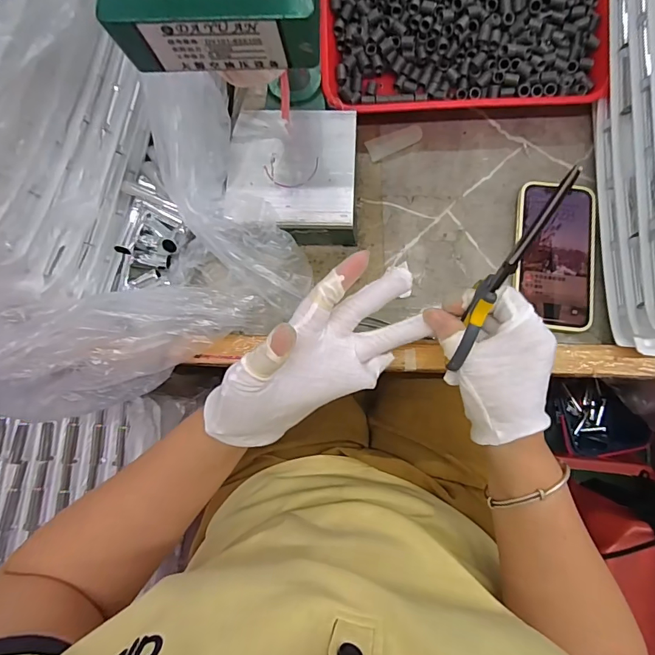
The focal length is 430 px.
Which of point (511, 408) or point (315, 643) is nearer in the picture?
point (315, 643)

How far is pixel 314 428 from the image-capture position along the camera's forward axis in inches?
19.62

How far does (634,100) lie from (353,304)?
12.67 inches

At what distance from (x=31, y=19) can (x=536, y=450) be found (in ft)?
1.529

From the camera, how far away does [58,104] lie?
0.358 meters

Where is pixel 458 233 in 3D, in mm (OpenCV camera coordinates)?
(139, -98, 432)

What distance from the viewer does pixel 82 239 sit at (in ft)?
1.314

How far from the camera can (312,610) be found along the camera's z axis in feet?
0.790

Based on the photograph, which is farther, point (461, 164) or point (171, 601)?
point (461, 164)

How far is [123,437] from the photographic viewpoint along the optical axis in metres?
0.565

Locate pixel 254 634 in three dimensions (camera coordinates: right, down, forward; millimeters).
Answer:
(-35, 154, 226)

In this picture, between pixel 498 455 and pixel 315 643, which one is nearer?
pixel 315 643

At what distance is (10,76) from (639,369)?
21.52 inches

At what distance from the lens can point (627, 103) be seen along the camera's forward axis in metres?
0.367

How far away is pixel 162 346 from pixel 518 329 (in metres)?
0.304

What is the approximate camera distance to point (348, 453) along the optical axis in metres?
0.476

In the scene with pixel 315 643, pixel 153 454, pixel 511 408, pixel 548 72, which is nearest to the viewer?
pixel 315 643

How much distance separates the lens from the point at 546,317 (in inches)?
15.65

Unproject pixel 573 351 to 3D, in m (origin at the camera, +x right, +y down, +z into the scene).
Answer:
(0.232, 0.022, 0.381)

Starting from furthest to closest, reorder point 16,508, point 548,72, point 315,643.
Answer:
point 16,508
point 548,72
point 315,643

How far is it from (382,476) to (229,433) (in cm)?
19.8

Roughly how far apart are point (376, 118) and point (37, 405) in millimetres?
422

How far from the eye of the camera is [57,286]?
387 millimetres
